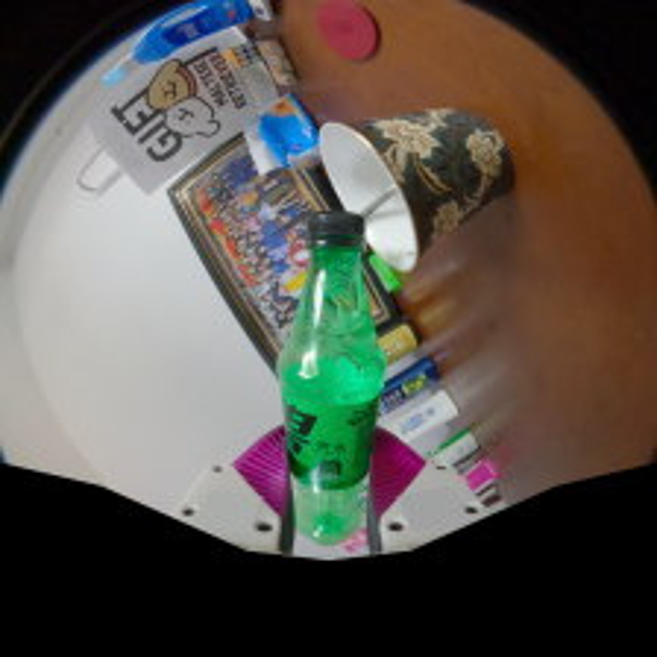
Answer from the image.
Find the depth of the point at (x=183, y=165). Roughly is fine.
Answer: Approximately 0.40 metres.
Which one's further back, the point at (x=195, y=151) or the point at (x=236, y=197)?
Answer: The point at (x=236, y=197) is further.
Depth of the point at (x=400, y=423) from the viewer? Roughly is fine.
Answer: It's roughly 0.56 metres from the lens.
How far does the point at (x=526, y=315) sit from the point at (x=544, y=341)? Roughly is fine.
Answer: They're about 0.03 metres apart.
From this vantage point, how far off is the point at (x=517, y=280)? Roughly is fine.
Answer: Somewhere near 0.16 metres.
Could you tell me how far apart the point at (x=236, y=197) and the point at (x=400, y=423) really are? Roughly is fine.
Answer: They're about 0.66 metres apart.
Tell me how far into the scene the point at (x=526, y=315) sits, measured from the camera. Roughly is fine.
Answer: I'd estimate 0.17 metres.
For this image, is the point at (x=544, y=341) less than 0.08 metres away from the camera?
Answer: No.
